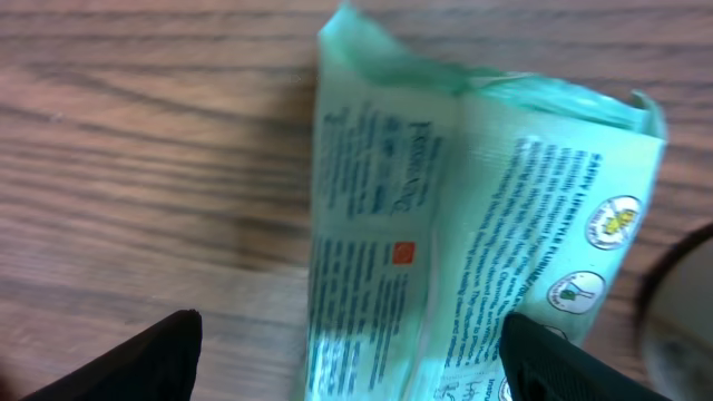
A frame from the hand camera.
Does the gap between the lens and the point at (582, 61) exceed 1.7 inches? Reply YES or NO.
YES
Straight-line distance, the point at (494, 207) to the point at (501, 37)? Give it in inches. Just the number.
1.8
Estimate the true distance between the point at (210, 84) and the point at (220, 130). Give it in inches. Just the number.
0.5
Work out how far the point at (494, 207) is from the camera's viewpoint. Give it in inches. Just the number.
2.9
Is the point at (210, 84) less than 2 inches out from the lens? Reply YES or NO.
NO
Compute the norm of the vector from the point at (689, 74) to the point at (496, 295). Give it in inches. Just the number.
2.8
